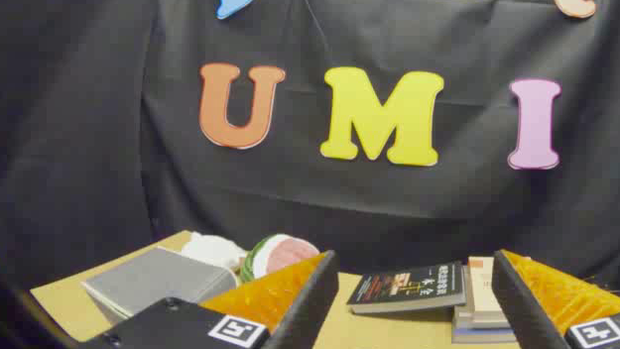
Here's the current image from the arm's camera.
### Is pixel <310, 37> further back in the scene than pixel <563, 124>? (Y/N)
Y.

### So how far away from us is pixel <456, 253> in this picture (centimetres)?
90.1

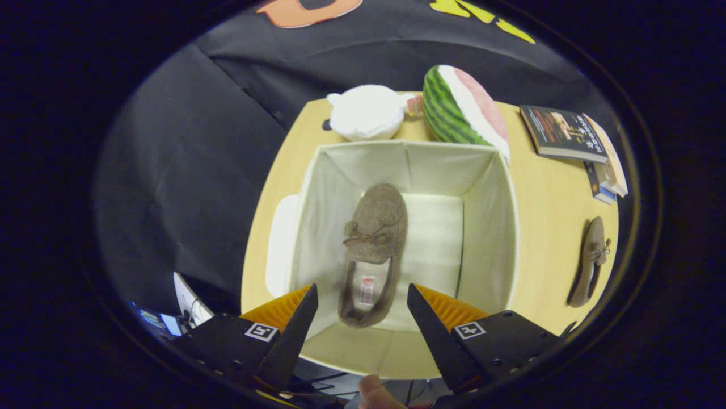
### Is the watermelon-slice cushion at <462, 108> further back in the scene than the white plush toy at <366, 112>? (Y/N)
N.

### So how far away from us is the brown fuzzy slipper at <371, 250> in this picture (centimetres)?
22.9

